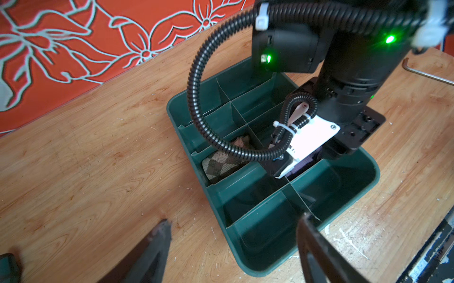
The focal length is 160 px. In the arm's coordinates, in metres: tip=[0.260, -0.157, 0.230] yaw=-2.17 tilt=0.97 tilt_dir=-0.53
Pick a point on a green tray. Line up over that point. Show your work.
Green tray: at (257, 203)
Where the gripper would land: (240, 229)
Error right in the picture ~ 0.034 m
Error up in the picture ~ 0.038 m
Picture right, in the arm's axes = (cos(yaw), sin(yaw)) = (cos(-2.17), sin(-2.17)) = (-0.564, -0.826)
Picture up, in the arm's axes = (-sin(yaw), cos(yaw)) = (0.826, -0.564)
Move = error right * picture right + error up * picture up = 0.034 * (-0.564, -0.826) + 0.038 * (0.826, -0.564) = (0.012, -0.050) m
Goal = tip + move = (0.260, -0.157) + (0.012, -0.050) = (0.272, -0.207) m
Length of the move = sqrt(0.012**2 + (-0.050)**2) = 0.051 m
Lined up before moving (within 0.02 m)? 0.051 >= 0.02, so no
